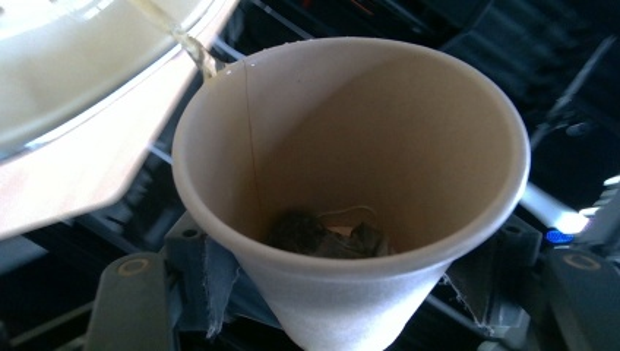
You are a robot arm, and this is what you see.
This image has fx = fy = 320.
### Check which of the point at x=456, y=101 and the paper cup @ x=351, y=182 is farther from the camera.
paper cup @ x=351, y=182

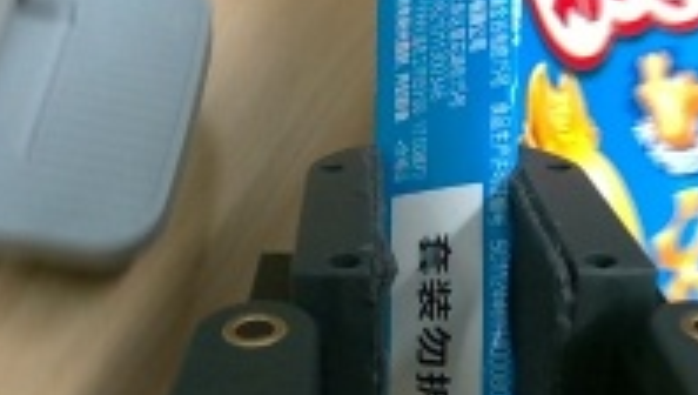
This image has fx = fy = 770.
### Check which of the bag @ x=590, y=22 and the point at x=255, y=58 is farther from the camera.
point at x=255, y=58

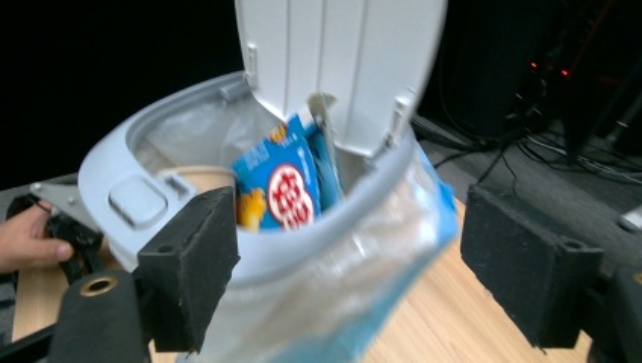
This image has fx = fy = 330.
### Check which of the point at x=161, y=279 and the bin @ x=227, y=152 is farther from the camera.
bin @ x=227, y=152

